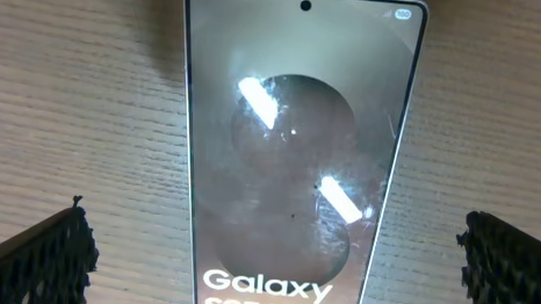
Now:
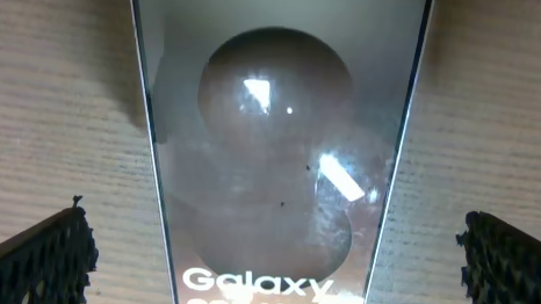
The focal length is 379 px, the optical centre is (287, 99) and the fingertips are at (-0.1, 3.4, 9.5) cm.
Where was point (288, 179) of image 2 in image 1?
[299, 195]
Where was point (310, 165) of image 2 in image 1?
[317, 184]
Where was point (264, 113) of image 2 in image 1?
[282, 140]
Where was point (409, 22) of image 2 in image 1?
[399, 76]
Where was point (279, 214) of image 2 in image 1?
[289, 224]
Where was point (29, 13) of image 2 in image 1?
[101, 53]
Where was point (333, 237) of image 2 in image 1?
[334, 246]
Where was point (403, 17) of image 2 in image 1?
[395, 72]
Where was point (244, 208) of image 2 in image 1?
[261, 218]
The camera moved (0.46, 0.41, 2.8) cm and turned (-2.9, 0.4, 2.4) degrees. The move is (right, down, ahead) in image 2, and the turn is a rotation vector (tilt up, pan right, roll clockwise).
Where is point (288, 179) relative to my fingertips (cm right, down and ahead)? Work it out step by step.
Match in image 1: (299, 195)
Lens distortion: small
With the camera's turn undone = (299, 195) rotated by (2.9, -0.4, -2.4) degrees = (300, 174)
Disparity in x = 300 - 288 = 12 px
Pixels from centre = 300 - 287 = 13 px
Depth = (focal length × move right - pixels from centre × move ahead) / disparity = (379 × 0.46 - 13 × 2.8) / 12 = (174.34 - 36.4) / 12 = 137.94 / 12 = 11.5 cm
Right of the camera = (x - centre x) × depth / focal length = (288 - 287) × 11.5 / 379 = 0.0 cm
Down from the camera = (y - centre y) × depth / focal length = (179 - 99) × 11.5 / 379 = 2.4 cm
From the fingertips = (right, down, depth) - fingertips = (0.0, 2.4, 11.5) - (-0.1, 3.4, 9.5) = (0.1, -1.0, 2.0) cm
Would the fingertips close on that exact spot? no
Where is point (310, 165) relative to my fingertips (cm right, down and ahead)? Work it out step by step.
Match in image 1: (317, 184)
Lens distortion: small
With the camera's turn undone = (317, 184) rotated by (2.9, -0.4, -2.4) degrees = (317, 163)
Disparity in x = 317 - 310 = 7 px, too small to triangulate
Depth by eye ≈ 12.0 cm
Right of the camera = (x - centre x) × depth / focal length = (310 - 287) × 12.0 / 379 = 0.7 cm
Down from the camera = (y - centre y) × depth / focal length = (165 - 99) × 12.0 / 379 = 2.1 cm
From the fingertips = (right, down, depth) - fingertips = (0.7, 2.1, 12.0) - (-0.1, 3.4, 9.5) = (0.8, -1.3, 2.5) cm
Would the fingertips close on that exact spot? no
